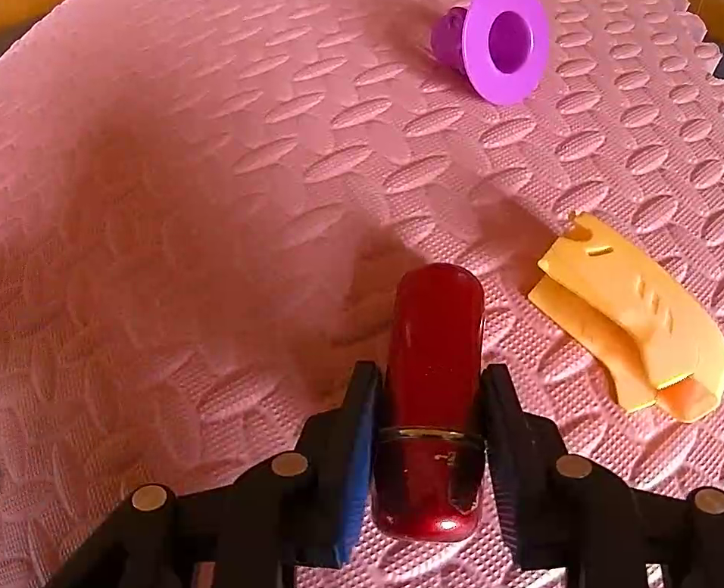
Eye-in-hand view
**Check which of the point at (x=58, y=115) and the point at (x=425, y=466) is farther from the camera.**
The point at (x=58, y=115), I'd say.

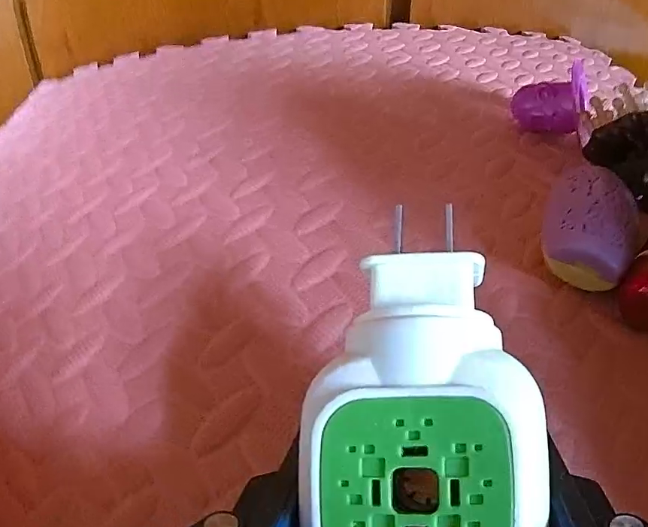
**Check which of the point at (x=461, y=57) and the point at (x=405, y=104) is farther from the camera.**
The point at (x=461, y=57), I'd say.

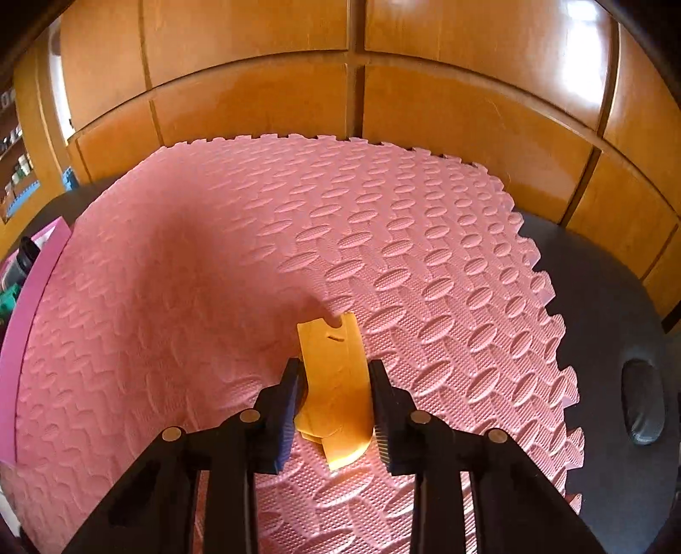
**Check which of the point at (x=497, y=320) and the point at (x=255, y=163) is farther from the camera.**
The point at (x=255, y=163), I'd say.

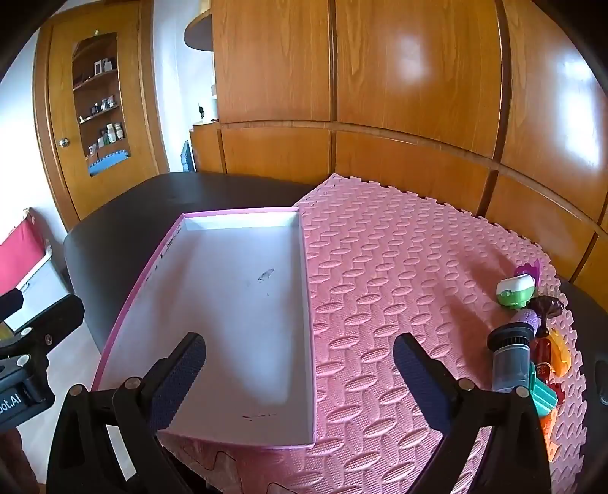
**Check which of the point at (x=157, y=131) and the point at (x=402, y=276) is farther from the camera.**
The point at (x=157, y=131), I'd say.

